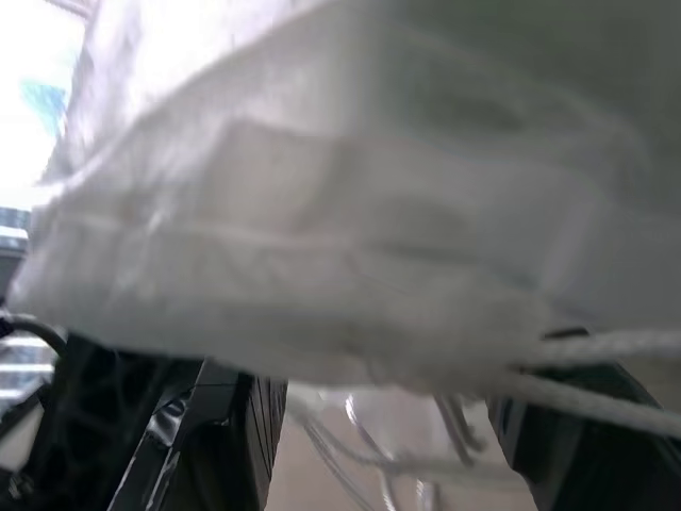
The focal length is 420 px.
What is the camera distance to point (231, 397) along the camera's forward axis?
64mm

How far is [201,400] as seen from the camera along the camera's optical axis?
63 millimetres

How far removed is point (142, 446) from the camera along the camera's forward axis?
0.203 ft

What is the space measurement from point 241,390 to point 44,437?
63mm

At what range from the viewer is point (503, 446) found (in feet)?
0.247

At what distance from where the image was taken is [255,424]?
0.069m

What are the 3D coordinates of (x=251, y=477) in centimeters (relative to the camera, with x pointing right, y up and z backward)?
(-1.3, -3.6, -6.7)

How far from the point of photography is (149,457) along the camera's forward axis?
0.198ft

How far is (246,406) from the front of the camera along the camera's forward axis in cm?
6.5

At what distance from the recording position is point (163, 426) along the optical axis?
0.064 meters

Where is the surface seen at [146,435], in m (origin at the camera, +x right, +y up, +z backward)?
(-0.029, -0.028, -0.064)

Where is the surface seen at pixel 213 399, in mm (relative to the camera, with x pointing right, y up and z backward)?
(-18, -22, -63)

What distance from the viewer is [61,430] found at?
96 millimetres
